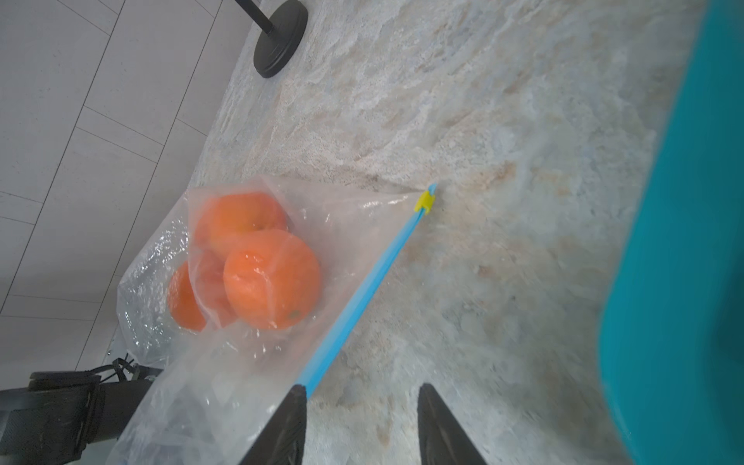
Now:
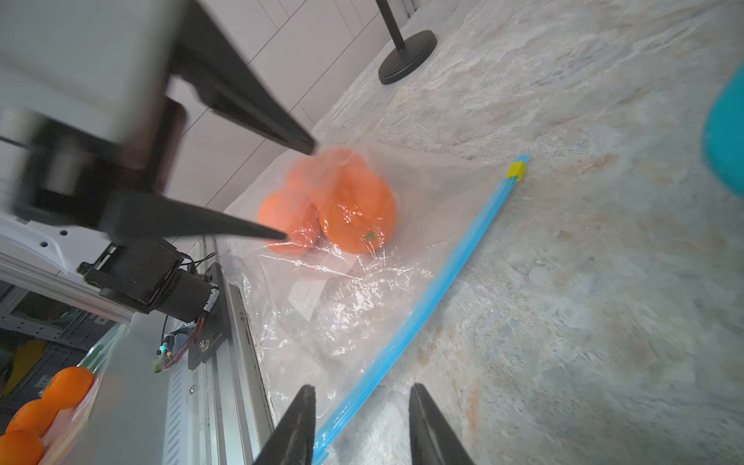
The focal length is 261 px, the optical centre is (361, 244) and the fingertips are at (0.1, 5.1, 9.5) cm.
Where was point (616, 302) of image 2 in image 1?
[544, 348]
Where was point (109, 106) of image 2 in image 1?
out of view
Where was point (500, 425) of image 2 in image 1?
out of view
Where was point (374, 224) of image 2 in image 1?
[296, 298]
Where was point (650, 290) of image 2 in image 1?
[571, 331]
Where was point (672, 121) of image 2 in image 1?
[558, 114]
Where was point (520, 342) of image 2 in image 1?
[468, 407]
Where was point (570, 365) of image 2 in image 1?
[516, 427]
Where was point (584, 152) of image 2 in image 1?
[484, 161]
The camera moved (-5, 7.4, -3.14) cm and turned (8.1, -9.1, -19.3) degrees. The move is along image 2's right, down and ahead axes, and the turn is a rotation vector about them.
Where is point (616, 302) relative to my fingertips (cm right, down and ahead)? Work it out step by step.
Same point in image 1: (544, 348)
Lens distortion: small
Without the rotation = (544, 348) rotated by (-8.1, 9.1, 19.3) degrees = (571, 489)
Parallax in y = 489 - 302 = 187 px
Pixels from centre = 489 - 244 = 245 px
Depth = (focal length * move down - pixels from centre * move ahead) / parallax = (261 * 7.4 - 245 * (-3.14)) / 187 = (1931.4 - (-769.3)) / 187 = 2700.7 / 187 = 14.4 cm
Right of the camera: about 14.1 cm
Down from the camera: about 2.9 cm
From the fingertips = (right, down, depth) - fingertips = (14.1, 2.9, 14.4) - (0.1, 5.1, 9.5) = (14.0, -2.2, 4.9) cm
Is that point where the fingertips would close? no
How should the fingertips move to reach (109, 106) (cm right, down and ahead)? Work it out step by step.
Same point in image 1: out of view, so can't triangulate
Estimated depth: about 6.5 cm
Right of the camera: about -6.3 cm
Down from the camera: about -3.2 cm
From the fingertips = (right, down, depth) - fingertips = (-6.3, -3.2, 6.5) - (0.1, 5.1, 9.5) = (-6.4, -8.3, -3.0) cm
Is that point where the fingertips would close? no
